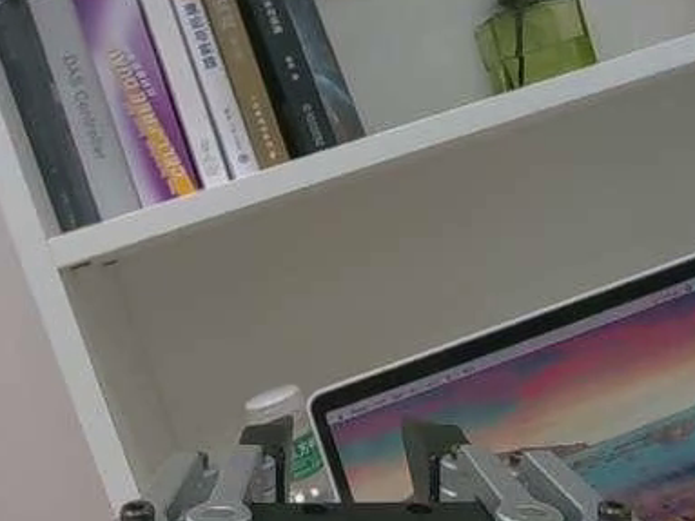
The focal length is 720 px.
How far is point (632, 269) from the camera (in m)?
0.732
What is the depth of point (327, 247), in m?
0.688
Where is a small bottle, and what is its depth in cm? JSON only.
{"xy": [532, 40], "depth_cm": 66.9}
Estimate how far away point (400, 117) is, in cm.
68.9
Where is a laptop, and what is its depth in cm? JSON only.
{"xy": [665, 380], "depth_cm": 42.3}
